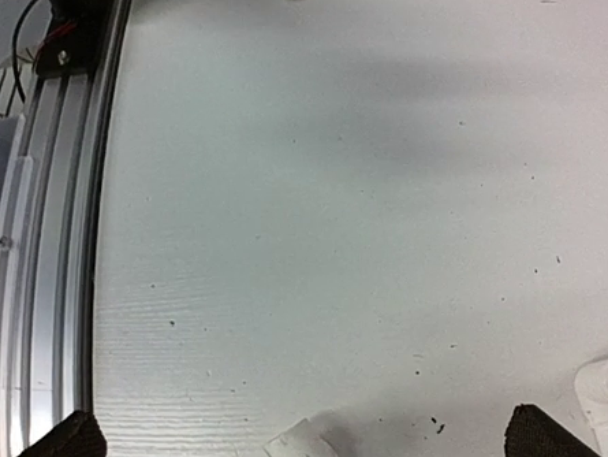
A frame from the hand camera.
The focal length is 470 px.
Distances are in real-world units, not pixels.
The spot at (235, 90) lies at a distance from the spot at (478, 322) of about 29.5 centimetres.
The spot at (499, 26) lies at roughly 47.1 centimetres from the camera.
In this image, the depth of the spot at (235, 90) is roughly 42.4 centimetres.
In this photo, of the spot at (232, 110) and the spot at (478, 322), the one closer to the camera is the spot at (478, 322).
